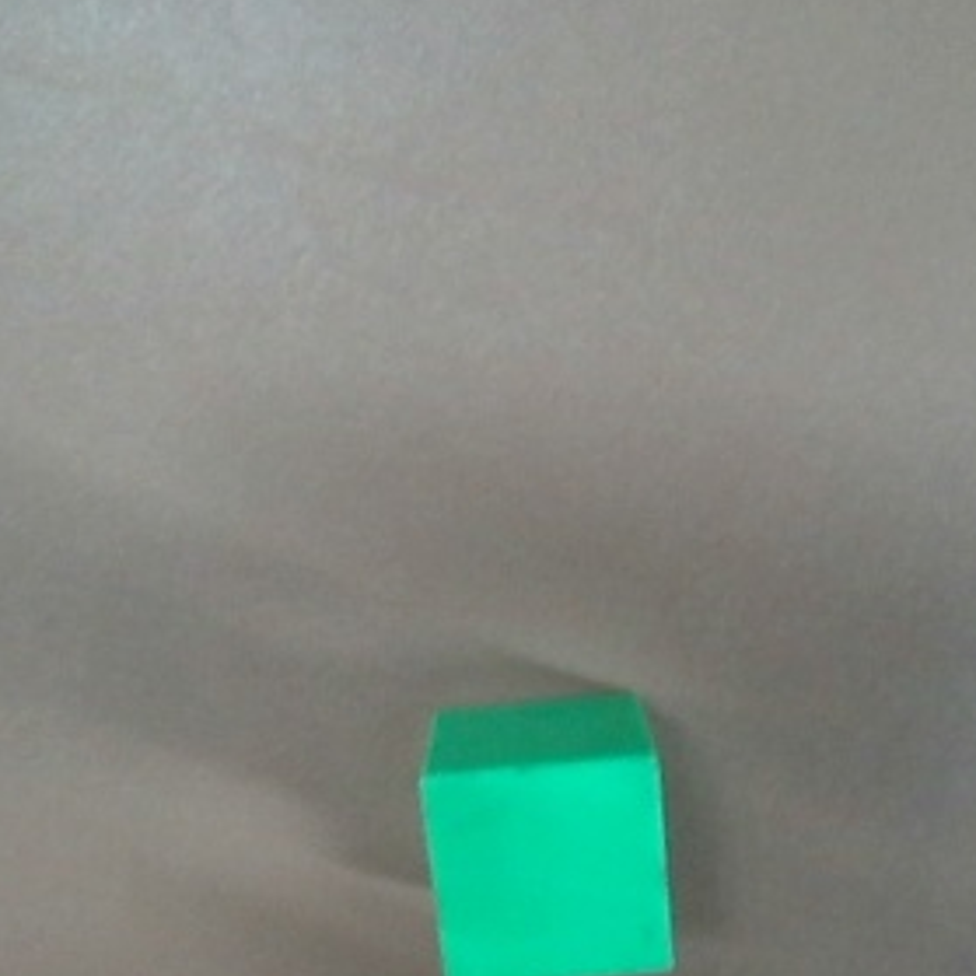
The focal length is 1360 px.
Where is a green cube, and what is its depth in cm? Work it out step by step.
Position in the image: (543, 792)
Edge pixels: (430, 852), (663, 830)
Size in the image = sqrt((663 - 430)^2 + (852 - 830)^2) = 234 px
True size ≈ 3.2 cm
Distance = focal length * true size / size in the image = 1360 * 3.2 / 234 = 18.6 cm
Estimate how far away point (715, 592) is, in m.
0.20
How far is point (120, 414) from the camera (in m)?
0.19
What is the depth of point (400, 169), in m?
0.18
